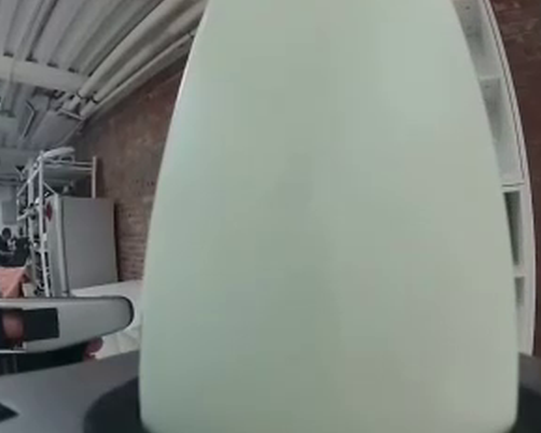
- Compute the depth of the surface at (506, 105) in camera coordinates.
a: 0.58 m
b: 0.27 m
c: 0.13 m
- a: 0.58 m
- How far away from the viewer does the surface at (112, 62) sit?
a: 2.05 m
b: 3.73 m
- a: 2.05 m
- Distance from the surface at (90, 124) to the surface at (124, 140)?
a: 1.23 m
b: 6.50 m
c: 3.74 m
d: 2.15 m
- a: 1.23 m
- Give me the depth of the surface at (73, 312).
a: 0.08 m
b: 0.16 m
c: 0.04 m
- b: 0.16 m
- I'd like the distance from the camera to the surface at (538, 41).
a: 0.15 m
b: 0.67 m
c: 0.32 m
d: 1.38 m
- b: 0.67 m
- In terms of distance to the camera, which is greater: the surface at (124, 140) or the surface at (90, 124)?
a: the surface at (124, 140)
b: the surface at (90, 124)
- b: the surface at (90, 124)
